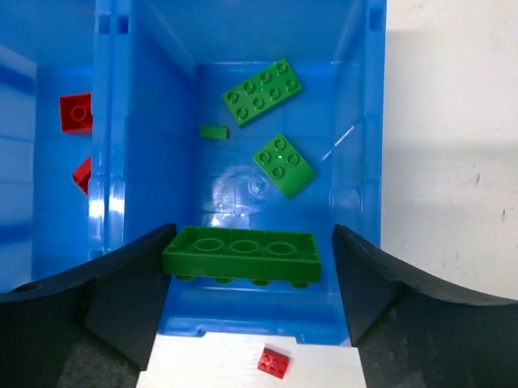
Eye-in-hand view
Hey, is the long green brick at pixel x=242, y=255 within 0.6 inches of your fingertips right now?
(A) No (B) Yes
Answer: (A)
